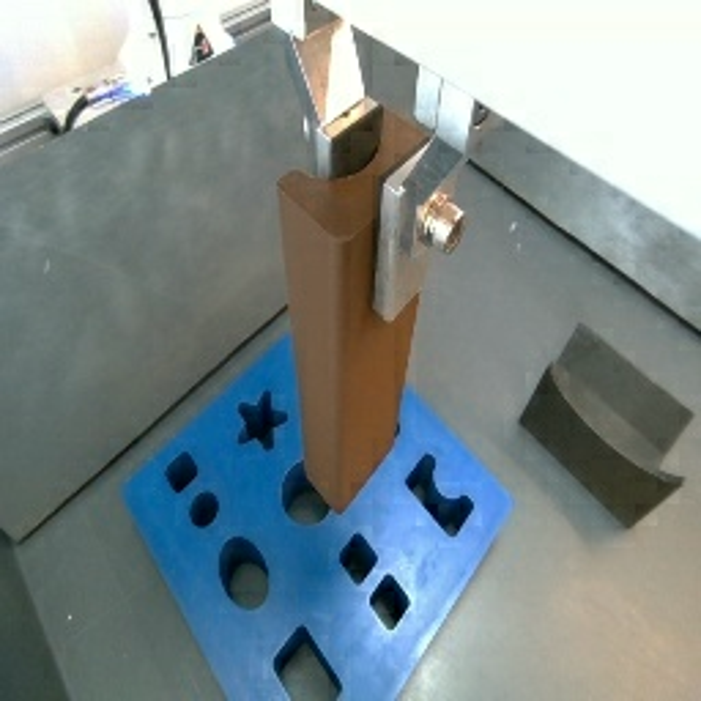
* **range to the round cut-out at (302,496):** 39.5 cm
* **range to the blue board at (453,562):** 32.8 cm
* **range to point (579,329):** 45.6 cm
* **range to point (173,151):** 36.6 cm
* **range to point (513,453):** 42.7 cm
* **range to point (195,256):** 41.2 cm
